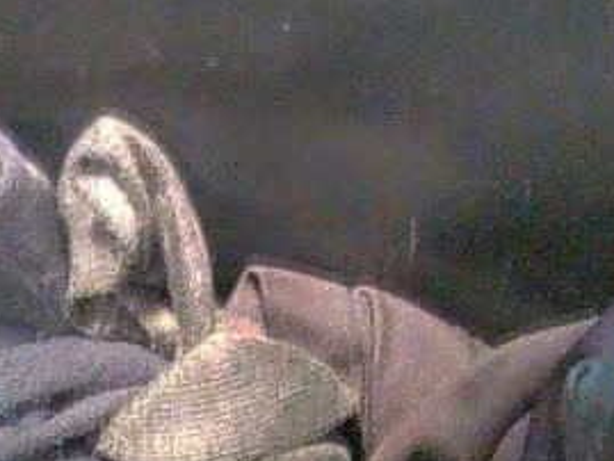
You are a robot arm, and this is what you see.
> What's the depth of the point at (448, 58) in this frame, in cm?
17.5 cm
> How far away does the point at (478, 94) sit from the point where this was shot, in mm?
180 mm
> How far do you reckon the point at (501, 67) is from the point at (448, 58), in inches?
0.4 in
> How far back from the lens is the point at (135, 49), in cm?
17.6 cm
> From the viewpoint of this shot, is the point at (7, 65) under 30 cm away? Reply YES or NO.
YES
